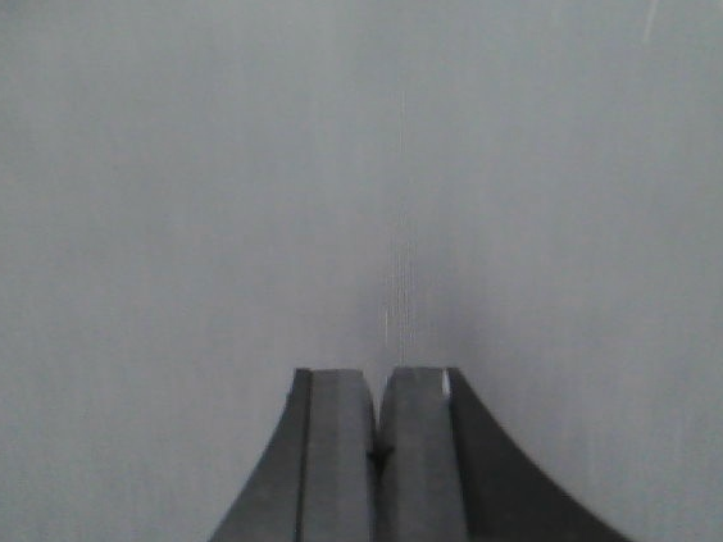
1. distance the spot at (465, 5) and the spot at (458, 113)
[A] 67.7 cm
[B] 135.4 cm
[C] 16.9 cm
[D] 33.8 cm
C
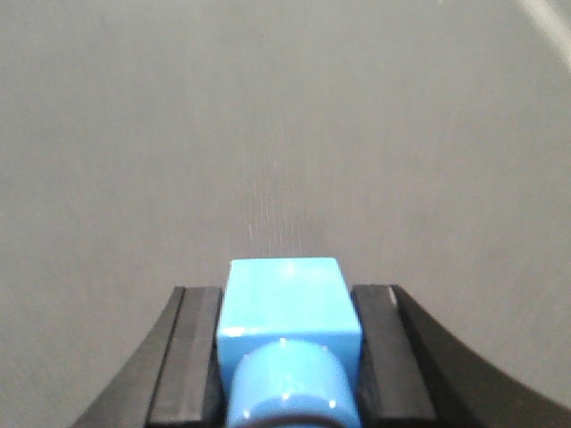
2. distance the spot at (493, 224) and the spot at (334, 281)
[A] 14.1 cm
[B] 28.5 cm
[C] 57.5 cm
B
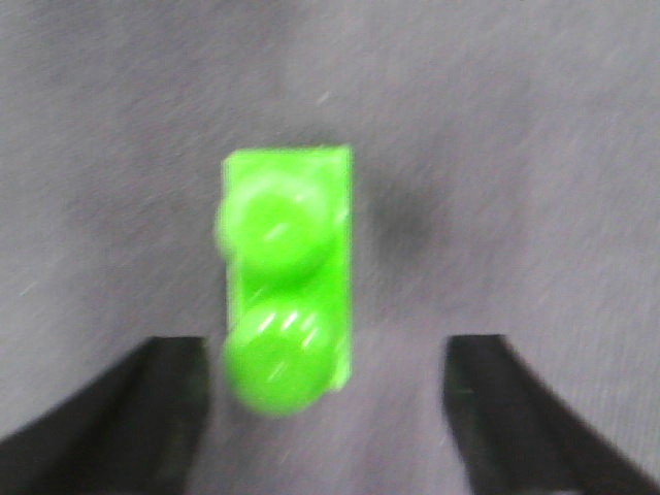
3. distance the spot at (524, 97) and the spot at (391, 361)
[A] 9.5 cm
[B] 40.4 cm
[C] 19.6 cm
A
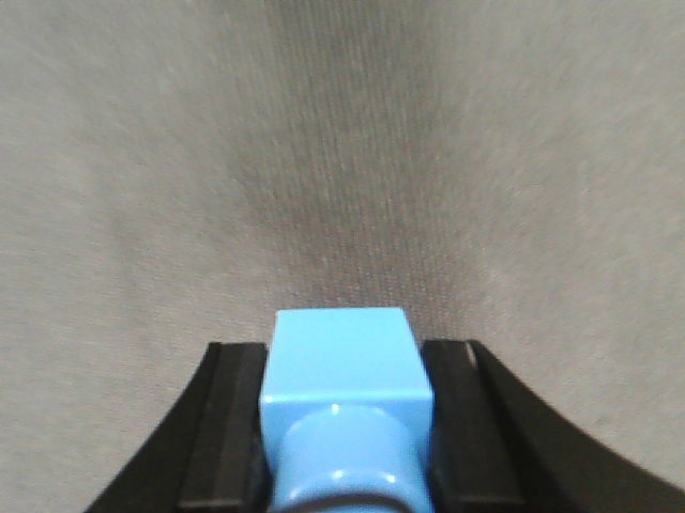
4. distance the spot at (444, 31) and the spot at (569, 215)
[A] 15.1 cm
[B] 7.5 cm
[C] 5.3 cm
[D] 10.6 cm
B
